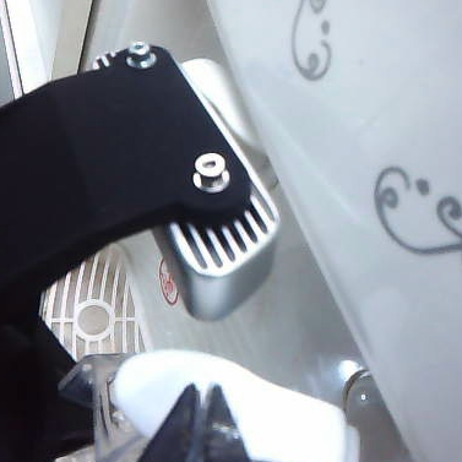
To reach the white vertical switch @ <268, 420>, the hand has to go right.
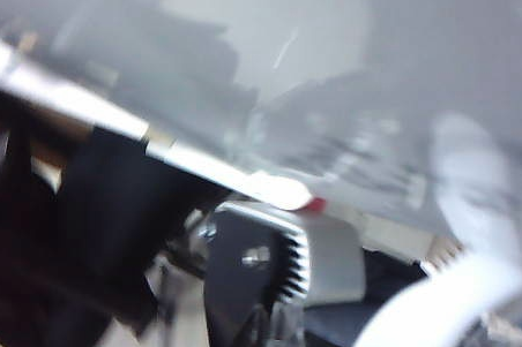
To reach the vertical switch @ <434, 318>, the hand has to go right.
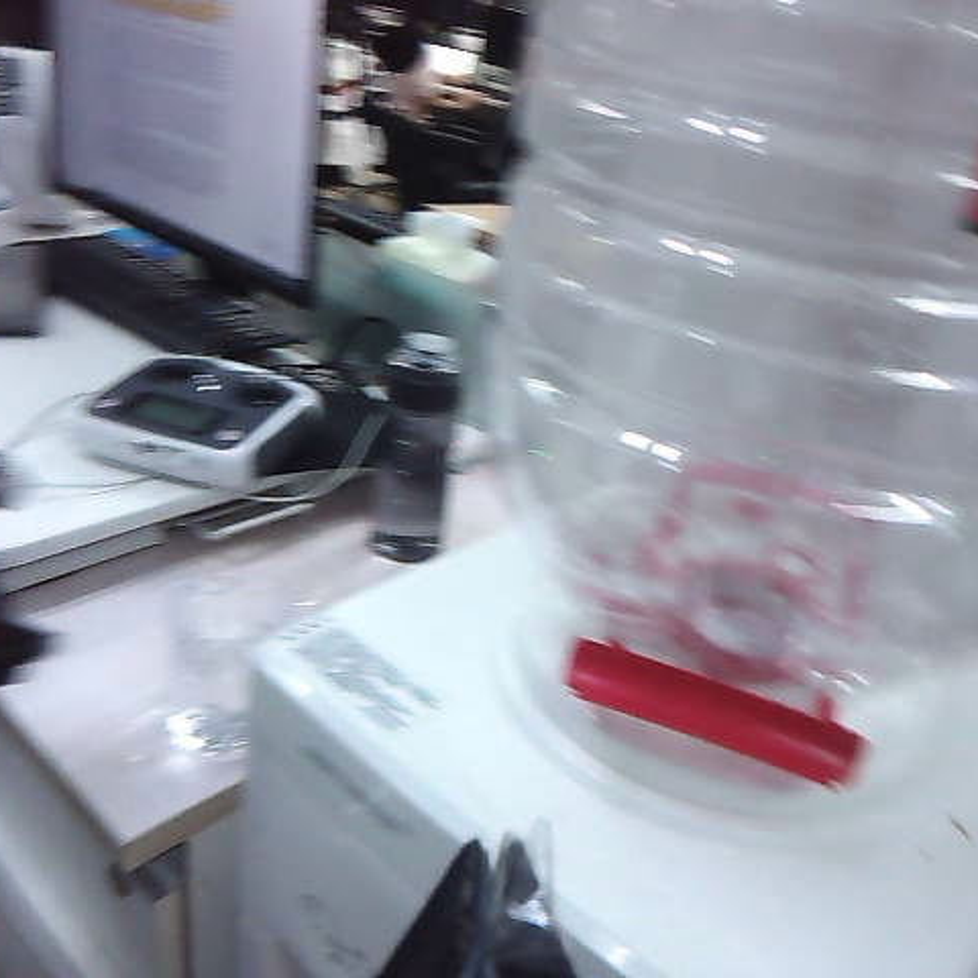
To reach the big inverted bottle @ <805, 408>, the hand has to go right.
